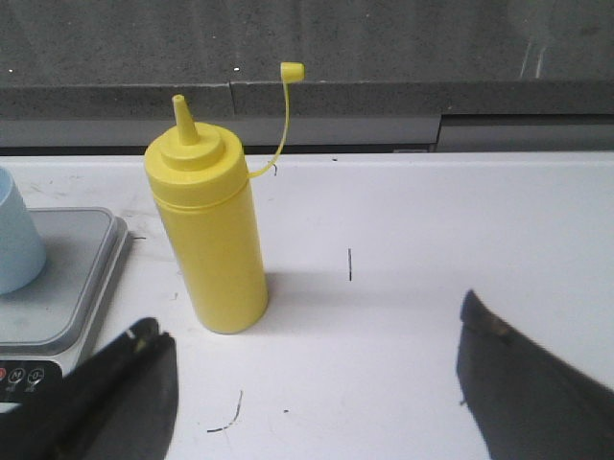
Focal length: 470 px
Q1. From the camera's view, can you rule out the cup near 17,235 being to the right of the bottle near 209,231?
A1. Yes

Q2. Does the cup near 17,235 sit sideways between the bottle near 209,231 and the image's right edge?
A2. No

